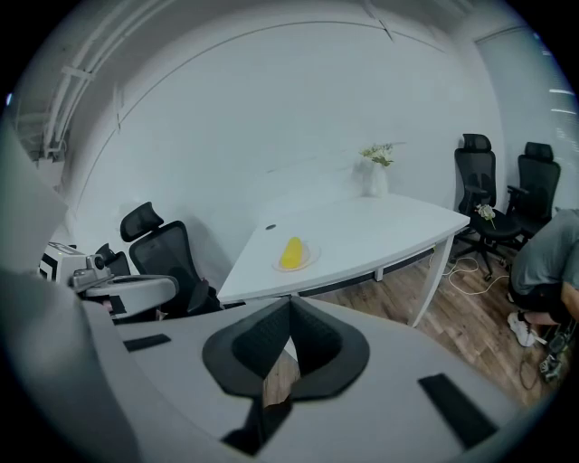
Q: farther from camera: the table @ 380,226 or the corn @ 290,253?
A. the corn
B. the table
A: B.
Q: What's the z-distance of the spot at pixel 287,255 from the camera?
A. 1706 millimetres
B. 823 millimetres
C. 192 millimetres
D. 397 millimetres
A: D.
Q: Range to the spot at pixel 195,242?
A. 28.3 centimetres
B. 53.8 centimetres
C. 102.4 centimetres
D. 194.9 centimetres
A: C.
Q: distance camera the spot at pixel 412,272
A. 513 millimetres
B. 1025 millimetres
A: B.
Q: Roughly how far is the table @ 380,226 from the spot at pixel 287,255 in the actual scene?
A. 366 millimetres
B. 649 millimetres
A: A.
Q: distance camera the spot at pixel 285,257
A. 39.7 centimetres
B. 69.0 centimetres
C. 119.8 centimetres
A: A.
